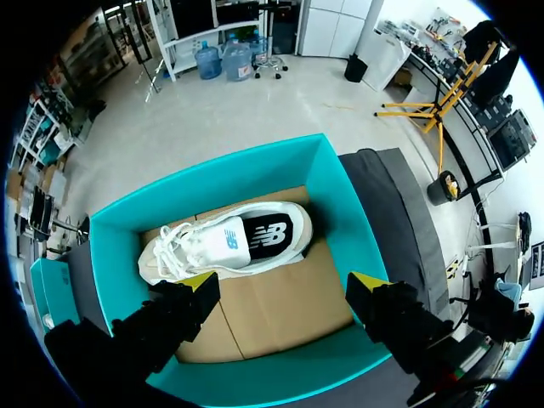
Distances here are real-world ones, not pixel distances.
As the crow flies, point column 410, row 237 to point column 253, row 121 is 137.8 cm.
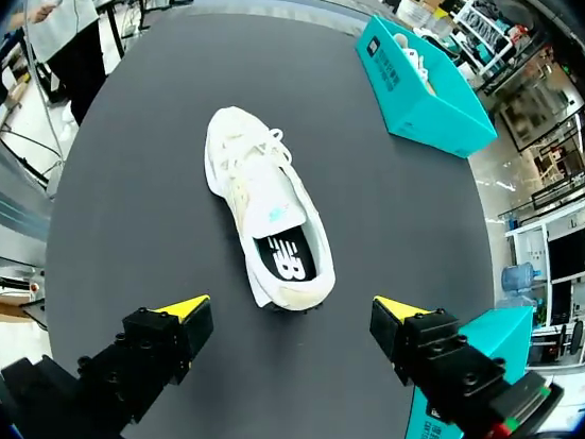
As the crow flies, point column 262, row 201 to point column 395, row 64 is 43.4 cm.
